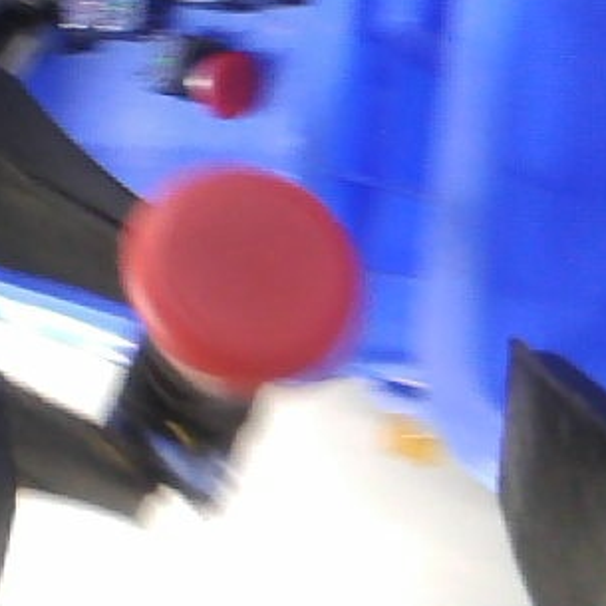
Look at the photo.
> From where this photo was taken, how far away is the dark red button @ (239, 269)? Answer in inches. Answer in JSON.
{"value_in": 5.7}
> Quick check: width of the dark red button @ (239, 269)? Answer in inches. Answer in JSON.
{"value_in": 1.3}
